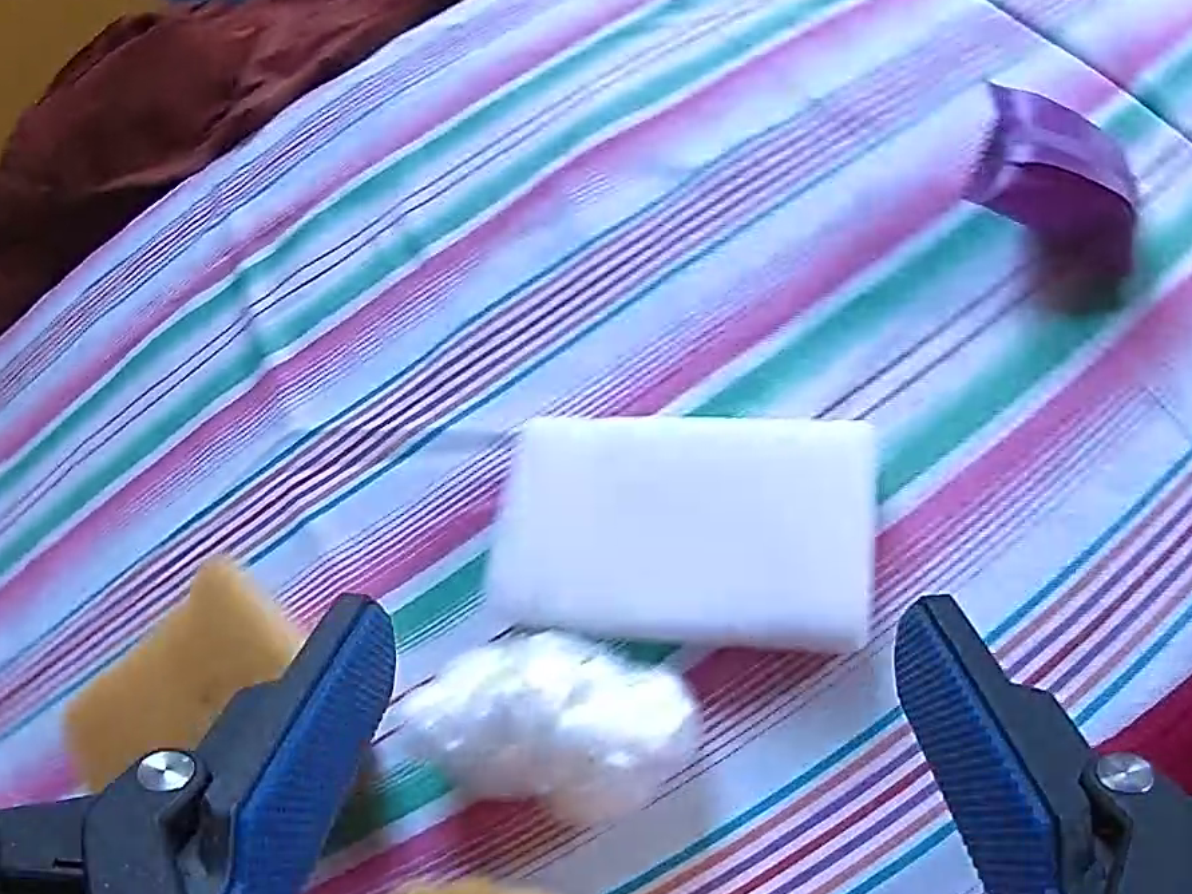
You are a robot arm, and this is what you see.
Question: Which side of the small purple packet located at x=1050, y=171, left or right from the camera's view, is farther from the white foam block located at x=642, y=529 for a hand to reach in?
Answer: right

Question: If this image were mirrored left-to-right, would the small purple packet located at x=1050, y=171 then be to the left or right of the white foam block located at x=642, y=529?
Answer: left

Question: If this image were a map with north pointing up, which of the small purple packet located at x=1050, y=171 or the white foam block located at x=642, y=529 would lie further north?
Answer: the small purple packet

